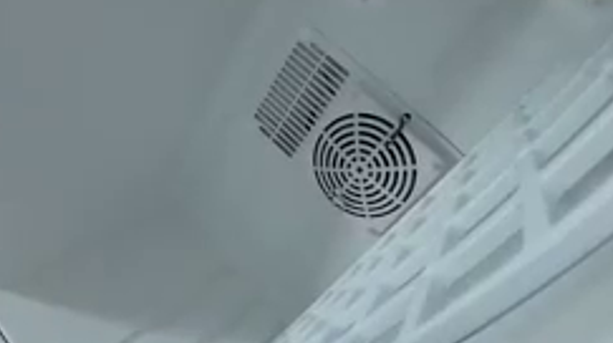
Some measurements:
1. Estimate the round fan vent's real width, not how big it looks in the image. Use cm.
Maybe 7.6 centimeters.
2. Estimate the distance between the camera and the round fan vent. Use cm.
Somewhere near 26.3 centimeters.
